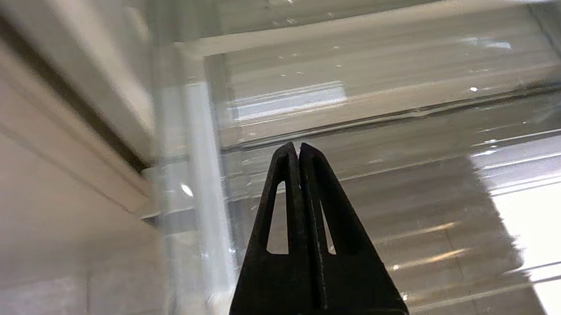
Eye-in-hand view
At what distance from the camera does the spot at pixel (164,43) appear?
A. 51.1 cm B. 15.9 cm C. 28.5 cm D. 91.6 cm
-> C. 28.5 cm
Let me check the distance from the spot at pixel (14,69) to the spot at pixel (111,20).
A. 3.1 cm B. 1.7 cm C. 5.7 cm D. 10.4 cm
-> D. 10.4 cm
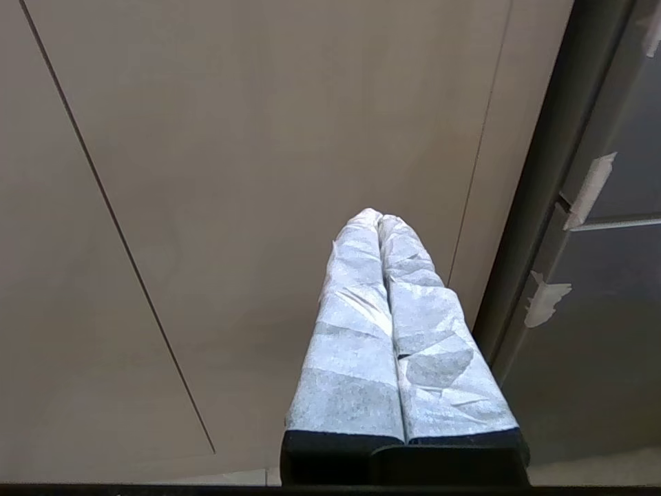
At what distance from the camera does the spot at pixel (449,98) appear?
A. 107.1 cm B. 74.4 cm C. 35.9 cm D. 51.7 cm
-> D. 51.7 cm
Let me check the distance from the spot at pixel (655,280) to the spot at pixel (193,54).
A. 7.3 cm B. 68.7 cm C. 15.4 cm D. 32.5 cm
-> B. 68.7 cm
